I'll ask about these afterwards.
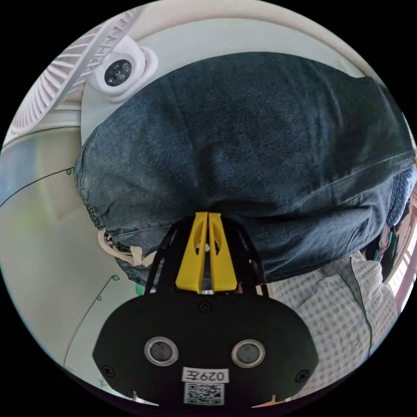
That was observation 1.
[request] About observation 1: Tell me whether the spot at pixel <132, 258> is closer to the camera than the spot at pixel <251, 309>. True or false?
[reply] false
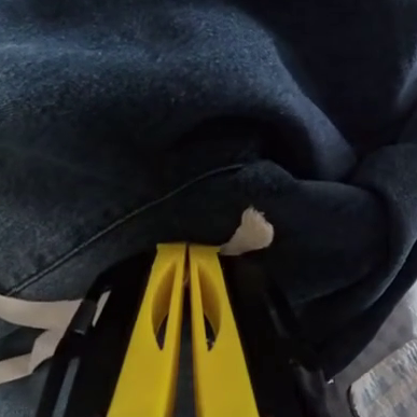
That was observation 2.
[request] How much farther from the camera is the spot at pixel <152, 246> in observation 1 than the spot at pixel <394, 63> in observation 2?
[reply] 3.1 cm
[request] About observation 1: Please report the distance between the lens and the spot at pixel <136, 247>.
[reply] 20.2 cm
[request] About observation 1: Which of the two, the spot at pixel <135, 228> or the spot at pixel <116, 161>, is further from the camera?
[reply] the spot at pixel <135, 228>
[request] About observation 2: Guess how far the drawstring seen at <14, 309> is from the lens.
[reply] 14.9 cm
